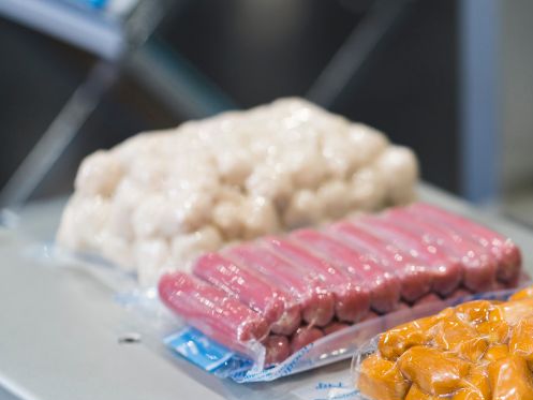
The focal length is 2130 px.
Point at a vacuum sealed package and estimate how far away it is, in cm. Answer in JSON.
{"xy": [532, 360], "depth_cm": 124.1}
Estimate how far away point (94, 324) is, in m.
1.400
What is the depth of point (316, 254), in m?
1.394
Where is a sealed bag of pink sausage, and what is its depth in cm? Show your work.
Pixel: (331, 287)
Endpoints: (167, 339), (515, 246)
Apparent size = √((515 - 167)² + (339 - 246)²) = 360 px
Real size ≈ 23.2 cm
Distance = focal length · real size / apparent size = 2130 · 23.2 / 360 = 137.3 cm
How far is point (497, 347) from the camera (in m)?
1.261
